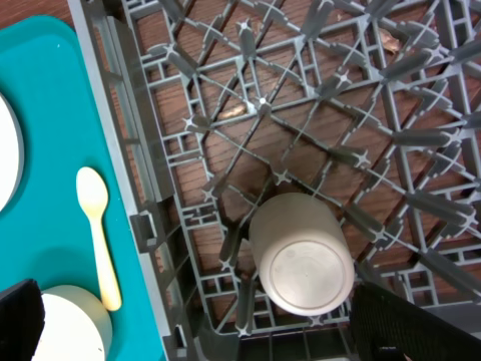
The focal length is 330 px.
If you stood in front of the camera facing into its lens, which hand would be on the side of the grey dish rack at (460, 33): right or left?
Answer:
left
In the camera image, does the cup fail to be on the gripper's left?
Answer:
yes
